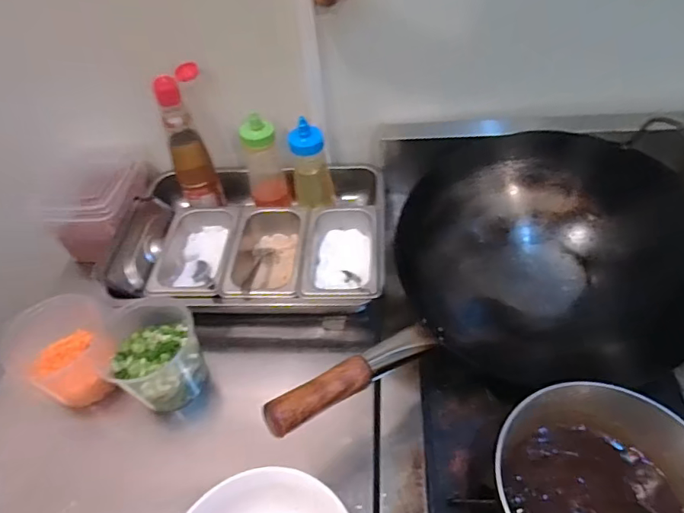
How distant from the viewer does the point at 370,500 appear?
1.707 ft

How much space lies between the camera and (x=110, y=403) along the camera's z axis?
647mm

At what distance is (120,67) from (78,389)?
1.683 feet

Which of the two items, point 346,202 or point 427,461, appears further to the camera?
point 346,202

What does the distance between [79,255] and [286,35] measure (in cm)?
46.2

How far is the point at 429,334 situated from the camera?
0.556m

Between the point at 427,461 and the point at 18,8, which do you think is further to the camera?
the point at 18,8

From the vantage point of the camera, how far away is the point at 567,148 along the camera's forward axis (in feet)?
2.273

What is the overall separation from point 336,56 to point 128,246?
1.314ft

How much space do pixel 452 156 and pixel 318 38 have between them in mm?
257

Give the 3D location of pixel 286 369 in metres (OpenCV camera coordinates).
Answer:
(-0.077, 0.155, 0.668)

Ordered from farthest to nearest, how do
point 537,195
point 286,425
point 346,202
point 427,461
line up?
point 346,202, point 537,195, point 427,461, point 286,425

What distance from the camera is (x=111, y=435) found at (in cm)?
62.7

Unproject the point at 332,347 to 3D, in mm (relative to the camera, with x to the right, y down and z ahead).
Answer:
(-13, 125, 669)

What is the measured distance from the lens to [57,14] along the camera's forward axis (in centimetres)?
74.5

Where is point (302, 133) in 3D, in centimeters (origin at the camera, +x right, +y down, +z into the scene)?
(-5.5, -17.2, 68.2)

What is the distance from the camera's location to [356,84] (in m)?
0.725

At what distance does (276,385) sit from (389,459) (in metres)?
0.189

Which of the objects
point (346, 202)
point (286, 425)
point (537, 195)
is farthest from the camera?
point (346, 202)

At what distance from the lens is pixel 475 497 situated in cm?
51.5

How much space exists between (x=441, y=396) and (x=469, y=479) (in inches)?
3.74

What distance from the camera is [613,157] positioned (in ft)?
2.185

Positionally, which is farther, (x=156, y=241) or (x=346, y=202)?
(x=346, y=202)
